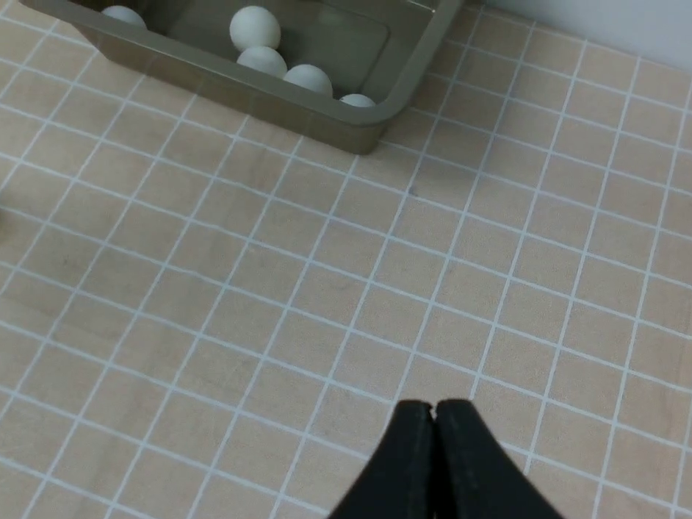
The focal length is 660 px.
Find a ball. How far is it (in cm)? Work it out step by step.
Location: (255, 26)
Opposite edges: (229, 29), (279, 26)
Apparent size = sqrt((279 - 229)**2 + (29 - 26)**2) = 50 px
True size ~ 4.0 cm
Depth = focal length * true size / apparent size = 660 * 4.0 / 50 = 52.8 cm
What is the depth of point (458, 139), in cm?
54.0
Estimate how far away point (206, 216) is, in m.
0.503
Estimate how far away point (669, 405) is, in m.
0.460
